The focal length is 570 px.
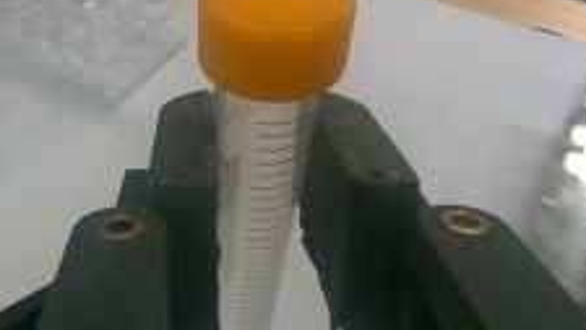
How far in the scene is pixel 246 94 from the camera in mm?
72

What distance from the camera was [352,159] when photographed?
3.24 inches

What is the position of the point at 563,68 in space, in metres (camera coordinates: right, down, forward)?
(0.175, -0.064, 0.393)

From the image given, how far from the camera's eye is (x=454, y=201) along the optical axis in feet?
1.001

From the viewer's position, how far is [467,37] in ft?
1.346

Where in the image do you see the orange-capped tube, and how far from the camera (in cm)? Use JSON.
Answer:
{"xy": [266, 157], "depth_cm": 8.4}

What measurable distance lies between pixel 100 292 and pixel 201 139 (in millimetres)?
34

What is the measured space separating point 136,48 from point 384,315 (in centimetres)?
31.0

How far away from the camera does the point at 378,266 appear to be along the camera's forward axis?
8.3 centimetres

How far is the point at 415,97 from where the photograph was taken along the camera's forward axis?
361mm

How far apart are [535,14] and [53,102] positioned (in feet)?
1.245

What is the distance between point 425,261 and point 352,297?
1.5cm

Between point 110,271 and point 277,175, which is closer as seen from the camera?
point 110,271

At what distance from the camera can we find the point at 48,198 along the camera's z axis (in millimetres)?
278

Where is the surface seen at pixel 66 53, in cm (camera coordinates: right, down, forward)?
(-13.5, -6.7, 32.1)

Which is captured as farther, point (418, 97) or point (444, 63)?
point (444, 63)

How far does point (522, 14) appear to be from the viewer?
0.477 meters

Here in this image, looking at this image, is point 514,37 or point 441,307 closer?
point 441,307
